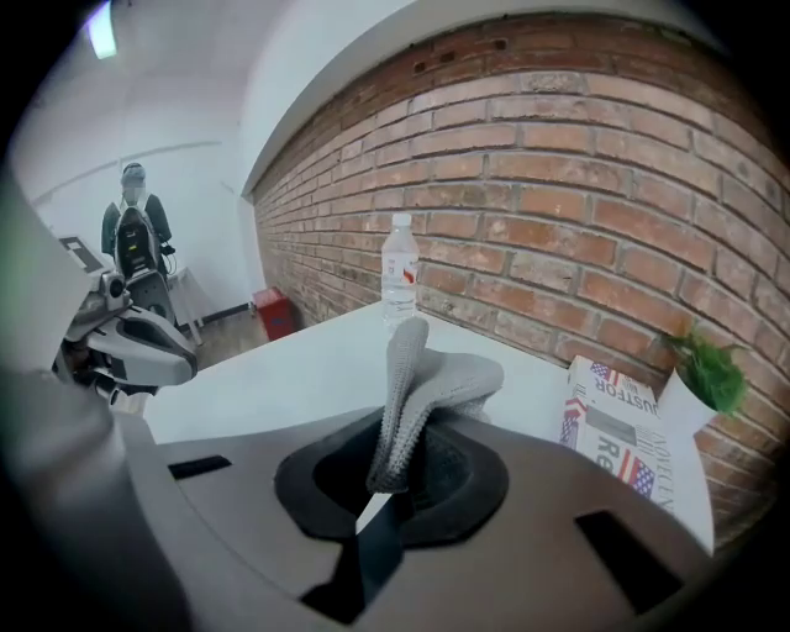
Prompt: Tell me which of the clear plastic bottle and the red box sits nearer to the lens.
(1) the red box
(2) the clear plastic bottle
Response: (2) the clear plastic bottle

